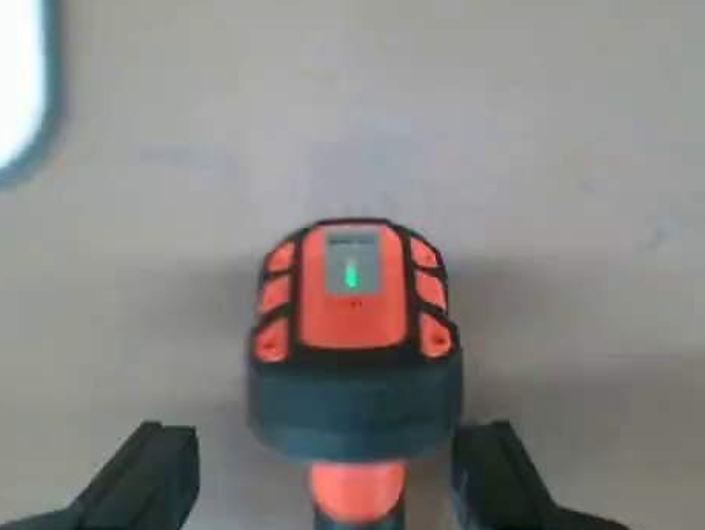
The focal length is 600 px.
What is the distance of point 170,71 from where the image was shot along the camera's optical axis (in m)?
0.258

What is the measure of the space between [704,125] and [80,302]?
0.287m

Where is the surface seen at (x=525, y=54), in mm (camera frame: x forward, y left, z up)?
(253, -75, 91)

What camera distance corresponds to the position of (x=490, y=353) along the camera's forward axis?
266 mm

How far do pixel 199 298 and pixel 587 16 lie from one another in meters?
0.210

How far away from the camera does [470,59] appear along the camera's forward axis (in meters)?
0.254

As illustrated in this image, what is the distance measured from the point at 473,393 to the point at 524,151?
0.360 feet

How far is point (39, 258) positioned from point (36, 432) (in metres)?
0.079

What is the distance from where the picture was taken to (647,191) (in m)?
0.257

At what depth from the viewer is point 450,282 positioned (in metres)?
0.263

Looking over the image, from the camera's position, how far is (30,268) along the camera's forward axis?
267mm

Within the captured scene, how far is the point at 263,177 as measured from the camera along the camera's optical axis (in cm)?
26.1

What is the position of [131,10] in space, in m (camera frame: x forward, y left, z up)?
(0.256, 0.096, 0.111)

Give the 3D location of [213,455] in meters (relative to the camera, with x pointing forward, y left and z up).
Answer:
(0.273, 0.063, -0.086)

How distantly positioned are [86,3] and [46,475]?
212 millimetres

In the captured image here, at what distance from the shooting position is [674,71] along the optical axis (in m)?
0.252

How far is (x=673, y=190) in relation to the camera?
257 millimetres

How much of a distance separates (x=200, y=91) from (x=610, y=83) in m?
0.178
